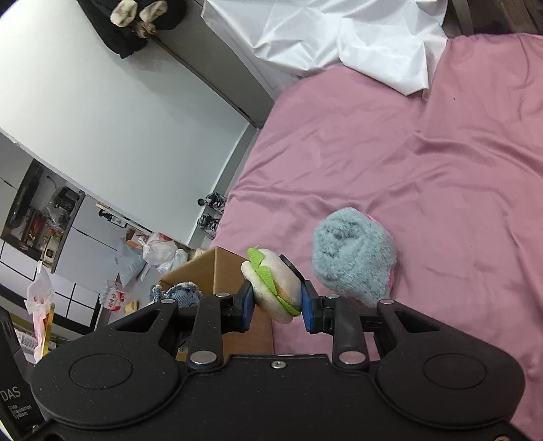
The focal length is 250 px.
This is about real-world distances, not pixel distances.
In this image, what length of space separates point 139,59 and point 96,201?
0.874 m

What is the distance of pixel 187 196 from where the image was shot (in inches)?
54.20

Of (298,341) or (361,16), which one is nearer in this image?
(298,341)

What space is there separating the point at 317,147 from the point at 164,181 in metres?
1.108

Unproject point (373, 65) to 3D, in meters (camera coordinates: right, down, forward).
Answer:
(0.170, -0.280, 0.365)

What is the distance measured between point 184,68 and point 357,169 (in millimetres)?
1423

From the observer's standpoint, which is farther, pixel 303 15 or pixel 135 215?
pixel 135 215

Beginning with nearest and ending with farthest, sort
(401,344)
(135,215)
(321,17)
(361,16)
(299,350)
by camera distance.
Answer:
(401,344) < (299,350) < (361,16) < (321,17) < (135,215)

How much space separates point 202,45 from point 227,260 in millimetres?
1306

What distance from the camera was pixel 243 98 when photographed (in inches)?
55.92

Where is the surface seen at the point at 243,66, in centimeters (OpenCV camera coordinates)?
(-18.4, -83.0, 115.8)

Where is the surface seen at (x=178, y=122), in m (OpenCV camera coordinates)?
(-0.564, -0.569, 1.279)

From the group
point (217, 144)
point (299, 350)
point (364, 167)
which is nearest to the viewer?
point (299, 350)

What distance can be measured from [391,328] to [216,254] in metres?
0.242

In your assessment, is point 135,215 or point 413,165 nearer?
point 413,165

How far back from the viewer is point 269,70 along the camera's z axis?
686mm

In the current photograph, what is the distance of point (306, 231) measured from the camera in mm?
328

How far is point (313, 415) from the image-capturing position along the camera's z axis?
0.038 meters

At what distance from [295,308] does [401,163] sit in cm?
23.9

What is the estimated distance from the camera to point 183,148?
132.5 cm

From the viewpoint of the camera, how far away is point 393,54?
353 millimetres

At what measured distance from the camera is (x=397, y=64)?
1.079 ft

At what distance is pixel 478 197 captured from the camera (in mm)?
189
